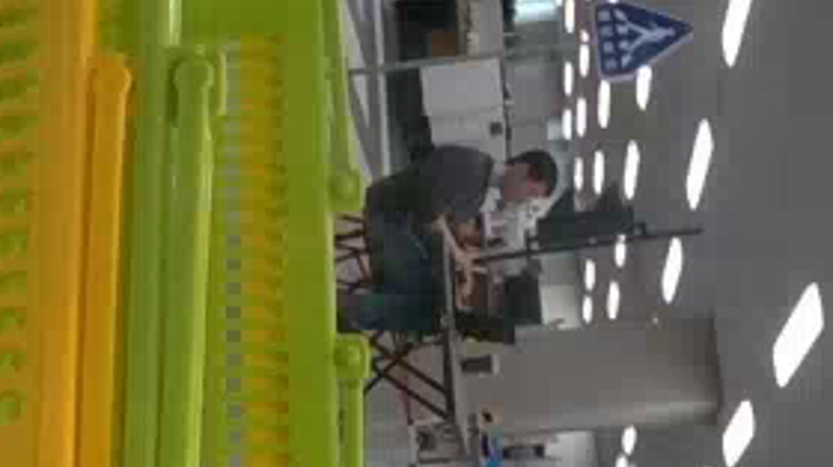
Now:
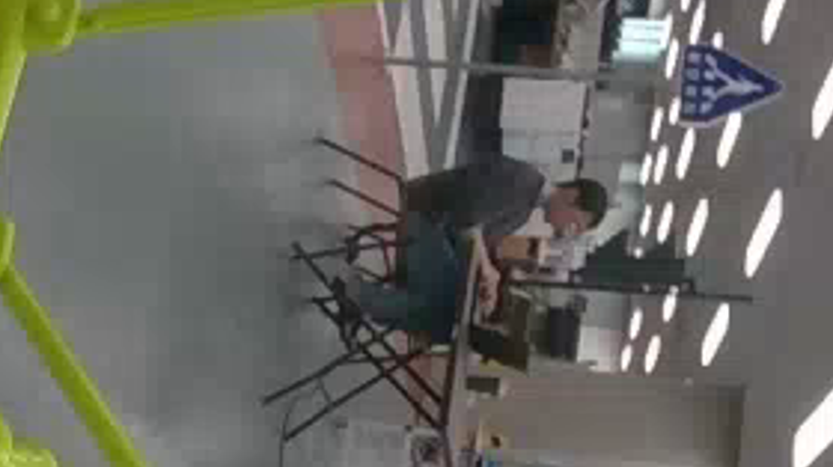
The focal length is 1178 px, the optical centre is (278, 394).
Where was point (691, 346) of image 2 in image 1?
[651, 286]
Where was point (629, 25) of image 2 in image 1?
out of view
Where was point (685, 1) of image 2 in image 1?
out of view
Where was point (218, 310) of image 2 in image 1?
hidden
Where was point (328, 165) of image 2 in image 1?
hidden
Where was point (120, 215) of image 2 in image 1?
hidden
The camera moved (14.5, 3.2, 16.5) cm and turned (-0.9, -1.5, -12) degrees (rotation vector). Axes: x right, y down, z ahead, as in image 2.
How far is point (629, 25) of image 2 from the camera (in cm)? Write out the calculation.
Match in image 1: out of view, so can't triangulate
Depth by eye ≈ 840.7 cm
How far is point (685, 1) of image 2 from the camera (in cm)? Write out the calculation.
Match in image 1: out of view, so can't triangulate
Depth by eye ≈ 821.4 cm
